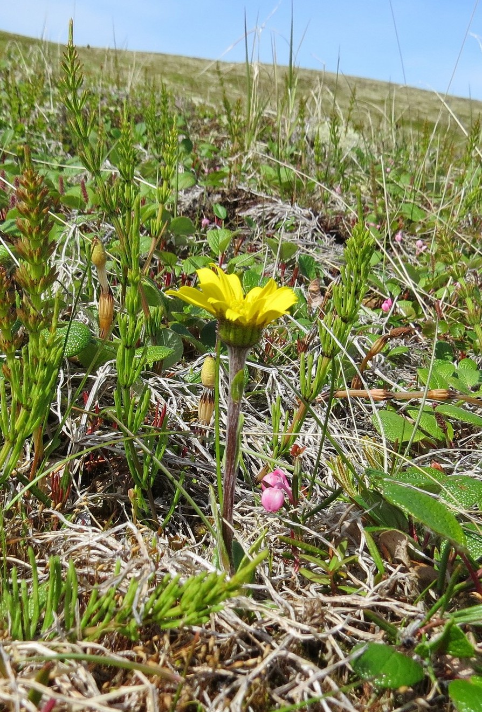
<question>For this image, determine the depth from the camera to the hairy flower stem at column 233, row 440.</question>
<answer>I'd say 8.1 in.</answer>
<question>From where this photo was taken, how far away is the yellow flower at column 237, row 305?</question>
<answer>8.2 in, roughly.</answer>
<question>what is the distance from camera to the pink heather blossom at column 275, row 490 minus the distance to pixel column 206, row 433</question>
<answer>Around -1.9 in, I think.</answer>
